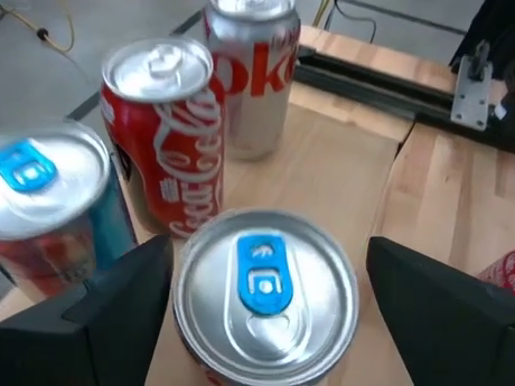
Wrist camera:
The fingertips will meet the red Coke can at (161, 101) after a gripper-frame move of 5 centimetres to the left, 4 centimetres up and 7 centimetres forward.
In gripper coordinates, the offset from the fingertips to the silver can at (251, 15) is 0 centimetres to the left, 8 centimetres up and 14 centimetres forward.
